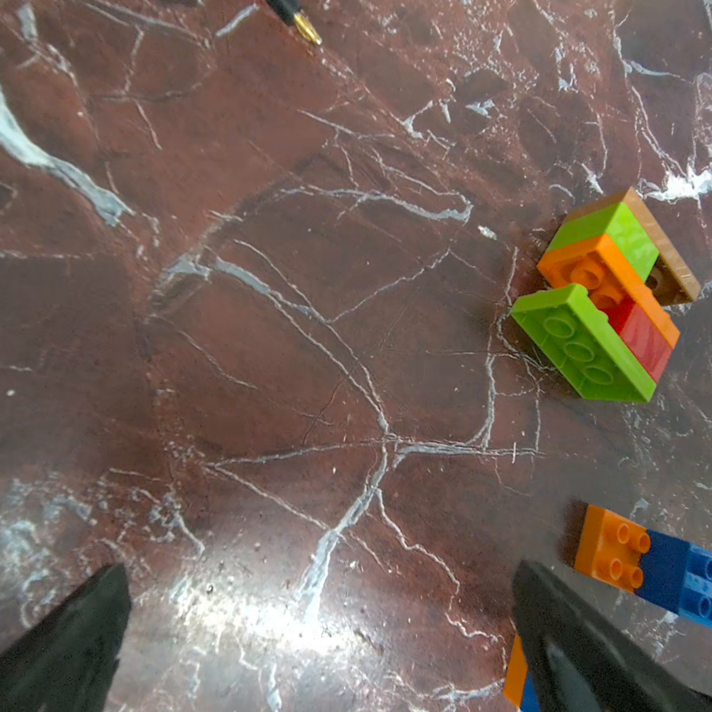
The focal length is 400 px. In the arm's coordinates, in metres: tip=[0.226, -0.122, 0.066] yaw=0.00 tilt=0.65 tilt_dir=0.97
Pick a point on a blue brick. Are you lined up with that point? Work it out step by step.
Blue brick: at (690, 579)
Spot straight below the gripper: (259, 509)
Gap right in the picture ≈ 0.198 m
Gap up in the picture ≈ -0.045 m
Picture right, in the arm's axes = (cos(yaw), sin(yaw)) = (cos(0.00), sin(0.00)) = (1.000, 0.000)
Picture up, in the arm's axes = (-sin(yaw), cos(yaw)) = (0.000, 1.000)
Move = gap right × picture right + gap up × picture up = 0.198 × (1.000, 0.000) + (-0.045) × (0.000, 1.000) = (0.198, -0.045) m
Goal = tip + move = (0.226, -0.122) + (0.198, -0.045) = (0.424, -0.167) m
Length of the move = √(0.198² + (-0.045)²) = 0.203 m
Lined up (within 0.02 m)? 0.203 ≥ 0.02, so no
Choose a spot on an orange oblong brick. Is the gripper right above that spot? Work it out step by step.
Orange oblong brick: at (614, 540)
Spot straight below the gripper: (259, 509)
Gap right in the picture ≈ 0.172 m
Gap up in the picture ≈ -0.030 m
Picture right, in the arm's axes = (cos(yaw), sin(yaw)) = (cos(0.00), sin(0.00)) = (1.000, 0.000)
Picture up, in the arm's axes = (-sin(yaw), cos(yaw)) = (0.000, 1.000)
Move = gap right × picture right + gap up × picture up = 0.172 × (1.000, 0.000) + (-0.030) × (0.000, 1.000) = (0.172, -0.030) m
Goal = tip + move = (0.226, -0.122) + (0.172, -0.030) = (0.398, -0.152) m
Length of the move = √(0.172² + (-0.030)²) = 0.175 m
Lined up (within 0.02 m)? 0.175 ≥ 0.02, so no
